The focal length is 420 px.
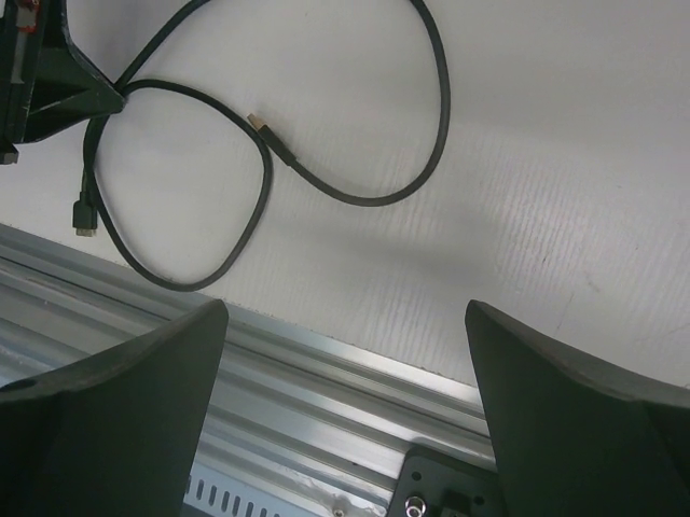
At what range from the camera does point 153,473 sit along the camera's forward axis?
96 mm

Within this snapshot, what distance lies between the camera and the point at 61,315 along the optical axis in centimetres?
33.1

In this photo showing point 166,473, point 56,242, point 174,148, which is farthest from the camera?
point 56,242

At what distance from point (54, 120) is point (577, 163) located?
0.303 m

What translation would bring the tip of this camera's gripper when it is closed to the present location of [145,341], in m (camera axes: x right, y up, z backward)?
(-0.048, -0.002, 0.047)

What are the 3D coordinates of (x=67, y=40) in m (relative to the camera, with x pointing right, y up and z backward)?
(-0.144, 0.116, -0.215)

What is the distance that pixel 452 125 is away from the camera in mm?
242

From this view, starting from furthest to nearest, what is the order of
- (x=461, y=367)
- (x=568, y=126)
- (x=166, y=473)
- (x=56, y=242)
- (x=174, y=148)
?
1. (x=56, y=242)
2. (x=174, y=148)
3. (x=461, y=367)
4. (x=568, y=126)
5. (x=166, y=473)

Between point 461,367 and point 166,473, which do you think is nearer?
point 166,473

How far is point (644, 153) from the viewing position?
0.220 metres

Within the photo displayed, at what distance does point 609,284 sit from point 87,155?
352mm

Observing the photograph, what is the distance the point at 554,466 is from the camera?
3.40 inches

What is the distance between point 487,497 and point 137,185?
315 mm

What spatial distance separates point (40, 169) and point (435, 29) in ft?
0.989

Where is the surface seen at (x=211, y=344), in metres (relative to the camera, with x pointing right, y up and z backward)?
(-0.043, -0.026, -0.135)

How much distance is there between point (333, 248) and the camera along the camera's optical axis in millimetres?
269

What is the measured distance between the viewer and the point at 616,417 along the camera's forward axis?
66 millimetres

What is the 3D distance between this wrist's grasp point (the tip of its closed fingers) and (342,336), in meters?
0.129

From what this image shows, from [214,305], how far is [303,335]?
148 mm

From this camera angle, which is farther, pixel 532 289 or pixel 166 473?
pixel 532 289

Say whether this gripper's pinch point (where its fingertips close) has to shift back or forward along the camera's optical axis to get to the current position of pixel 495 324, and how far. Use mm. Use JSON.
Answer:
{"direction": "back", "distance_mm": 29}

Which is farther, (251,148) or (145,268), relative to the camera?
(145,268)

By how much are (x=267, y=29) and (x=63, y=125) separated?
139 millimetres

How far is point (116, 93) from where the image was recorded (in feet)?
0.876

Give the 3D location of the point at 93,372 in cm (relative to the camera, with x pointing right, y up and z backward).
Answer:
(-5.1, -2.2, -8.4)

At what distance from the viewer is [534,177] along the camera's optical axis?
0.769 feet

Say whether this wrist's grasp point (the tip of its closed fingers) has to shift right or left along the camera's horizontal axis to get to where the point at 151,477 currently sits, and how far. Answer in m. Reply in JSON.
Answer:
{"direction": "left", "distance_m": 0.043}
